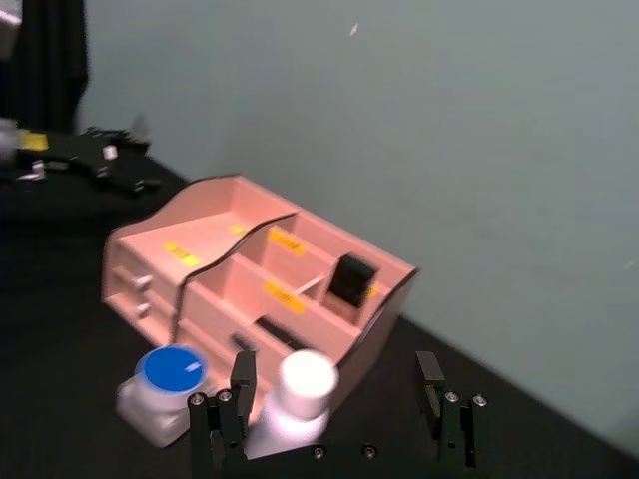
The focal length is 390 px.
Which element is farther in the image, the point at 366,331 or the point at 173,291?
the point at 173,291

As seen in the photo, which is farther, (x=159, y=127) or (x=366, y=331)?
(x=159, y=127)

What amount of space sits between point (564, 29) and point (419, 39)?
16.9 cm

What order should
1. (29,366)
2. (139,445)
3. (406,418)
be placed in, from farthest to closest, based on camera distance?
(406,418) > (29,366) > (139,445)

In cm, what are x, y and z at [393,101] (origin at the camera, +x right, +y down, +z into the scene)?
(11.0, -20.0, 56.5)

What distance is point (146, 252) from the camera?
0.41 metres

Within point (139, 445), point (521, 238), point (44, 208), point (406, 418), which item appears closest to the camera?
point (139, 445)

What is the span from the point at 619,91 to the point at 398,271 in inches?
12.26

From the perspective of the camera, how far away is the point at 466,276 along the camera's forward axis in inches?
22.08

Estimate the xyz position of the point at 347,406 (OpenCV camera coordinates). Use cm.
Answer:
(3.2, 17.6, 41.3)

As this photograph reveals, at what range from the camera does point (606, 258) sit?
1.527ft

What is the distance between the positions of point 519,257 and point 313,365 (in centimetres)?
38.8

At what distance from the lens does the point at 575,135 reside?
456 millimetres

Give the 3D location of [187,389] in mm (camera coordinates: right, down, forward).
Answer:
(-103, 119, 309)

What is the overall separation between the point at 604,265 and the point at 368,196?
320mm

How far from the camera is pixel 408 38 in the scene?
534mm

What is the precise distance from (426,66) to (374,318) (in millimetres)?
366

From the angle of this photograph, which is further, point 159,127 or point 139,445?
point 159,127

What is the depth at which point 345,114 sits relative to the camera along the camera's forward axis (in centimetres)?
61.1

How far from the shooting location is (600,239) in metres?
0.46

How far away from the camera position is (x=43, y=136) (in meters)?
0.44

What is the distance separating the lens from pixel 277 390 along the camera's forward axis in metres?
0.24

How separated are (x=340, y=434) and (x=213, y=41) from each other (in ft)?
2.27
